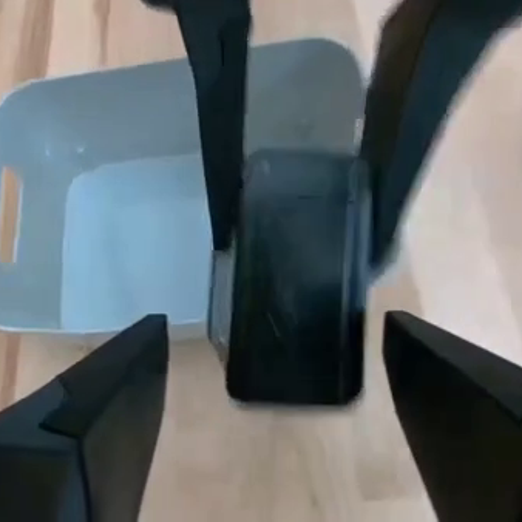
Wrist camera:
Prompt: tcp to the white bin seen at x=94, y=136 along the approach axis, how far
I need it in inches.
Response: 8.7 in

